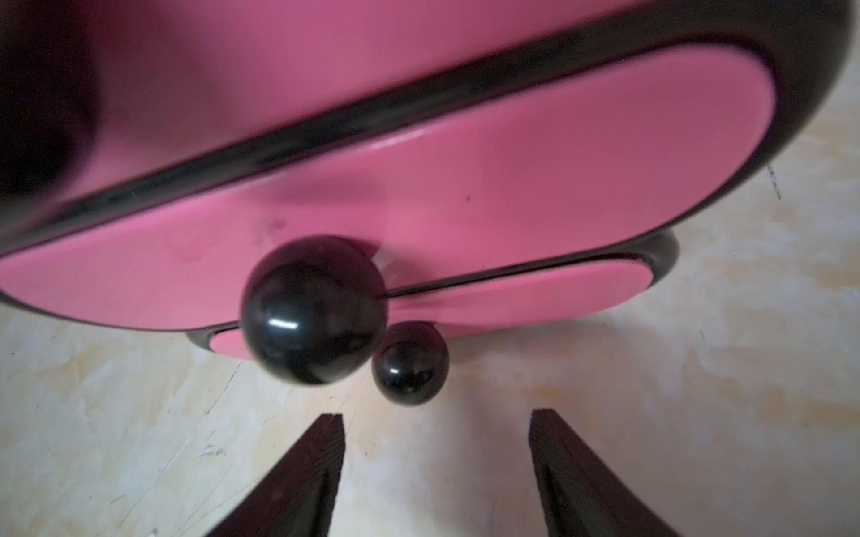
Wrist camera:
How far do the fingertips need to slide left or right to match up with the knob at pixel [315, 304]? 2.4 cm to the left
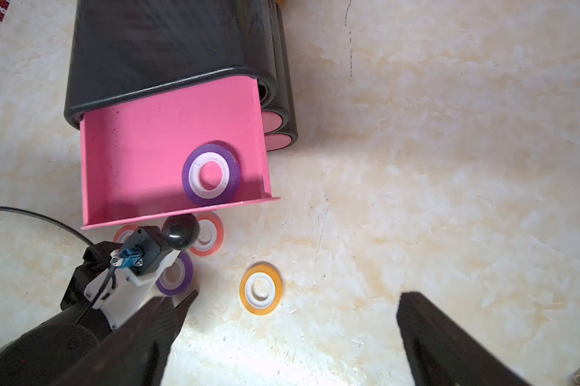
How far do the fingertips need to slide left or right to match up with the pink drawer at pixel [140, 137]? 14.5 cm to the left
